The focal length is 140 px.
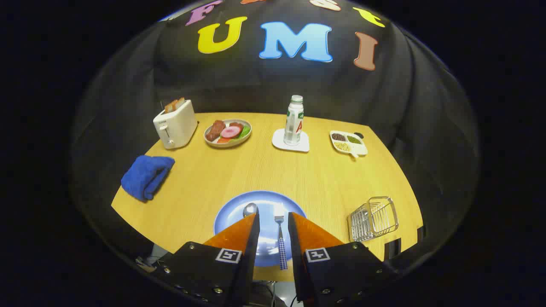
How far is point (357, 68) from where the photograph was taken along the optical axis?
0.47 m

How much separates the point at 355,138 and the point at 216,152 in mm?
600

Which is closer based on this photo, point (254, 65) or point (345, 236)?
point (345, 236)

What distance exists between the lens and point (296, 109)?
422 millimetres

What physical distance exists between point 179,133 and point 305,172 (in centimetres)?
47.1

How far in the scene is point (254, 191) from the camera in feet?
1.03

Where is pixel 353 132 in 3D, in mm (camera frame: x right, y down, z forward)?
(407, -158, 639)

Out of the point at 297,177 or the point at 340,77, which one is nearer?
the point at 297,177

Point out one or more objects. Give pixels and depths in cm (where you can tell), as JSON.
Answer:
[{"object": "bottle", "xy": [293, 120], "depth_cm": 44.5}, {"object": "wooden table", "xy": [256, 170], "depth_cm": 39.8}, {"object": "white toaster", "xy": [175, 124], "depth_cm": 39.3}, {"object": "blue plate", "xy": [230, 221]}, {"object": "white coaster", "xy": [279, 143], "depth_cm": 50.8}, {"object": "wire cutlery holder", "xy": [374, 217]}]

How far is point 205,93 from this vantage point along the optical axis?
25.07 inches

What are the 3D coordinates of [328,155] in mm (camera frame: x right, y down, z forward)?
(189, -15, 481)

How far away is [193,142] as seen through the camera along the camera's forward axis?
497 mm

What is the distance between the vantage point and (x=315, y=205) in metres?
0.32

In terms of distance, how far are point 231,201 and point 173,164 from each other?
0.28m

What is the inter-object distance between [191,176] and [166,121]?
0.25m

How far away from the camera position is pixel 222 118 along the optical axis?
0.67 metres

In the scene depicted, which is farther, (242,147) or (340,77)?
(340,77)

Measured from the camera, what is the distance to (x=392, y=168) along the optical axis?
444 millimetres
